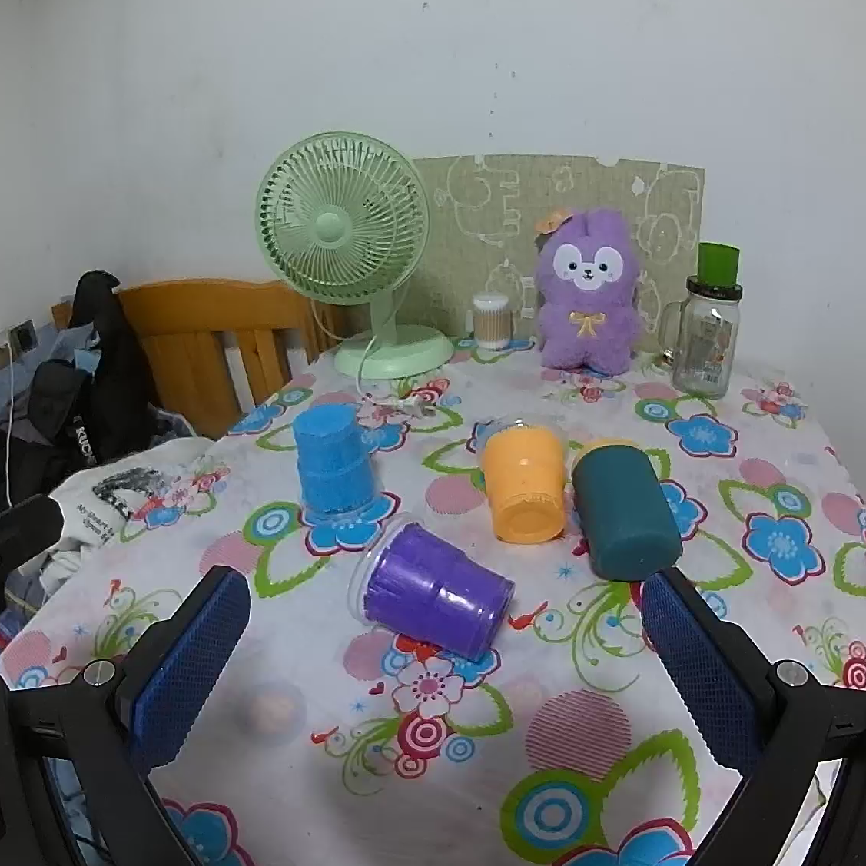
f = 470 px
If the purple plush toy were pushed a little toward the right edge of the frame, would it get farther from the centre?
yes

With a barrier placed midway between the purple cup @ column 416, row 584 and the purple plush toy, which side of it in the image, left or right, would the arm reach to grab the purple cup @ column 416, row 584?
left

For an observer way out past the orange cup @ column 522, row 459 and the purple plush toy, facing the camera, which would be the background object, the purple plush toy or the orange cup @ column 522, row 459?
the orange cup

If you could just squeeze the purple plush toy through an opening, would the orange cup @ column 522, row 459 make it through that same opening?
yes

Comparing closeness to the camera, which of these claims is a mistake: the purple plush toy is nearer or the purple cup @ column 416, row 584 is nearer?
the purple plush toy is nearer

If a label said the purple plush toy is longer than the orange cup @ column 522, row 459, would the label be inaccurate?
no

